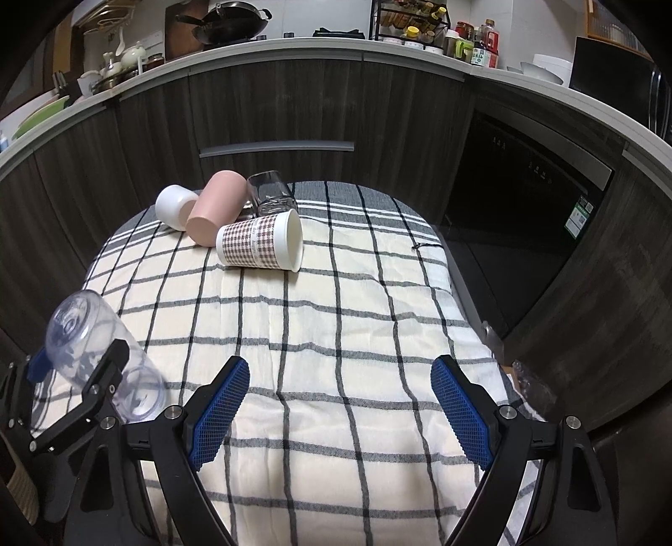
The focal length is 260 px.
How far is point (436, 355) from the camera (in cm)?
24.1
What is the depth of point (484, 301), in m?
0.721
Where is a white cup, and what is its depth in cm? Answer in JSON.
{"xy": [176, 201], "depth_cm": 31.5}
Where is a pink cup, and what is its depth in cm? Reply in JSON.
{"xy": [218, 207], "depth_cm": 30.7}
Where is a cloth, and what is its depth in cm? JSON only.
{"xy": [341, 448], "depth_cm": 18.1}
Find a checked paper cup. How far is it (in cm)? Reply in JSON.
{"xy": [267, 241], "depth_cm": 26.3}
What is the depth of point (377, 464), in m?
0.172
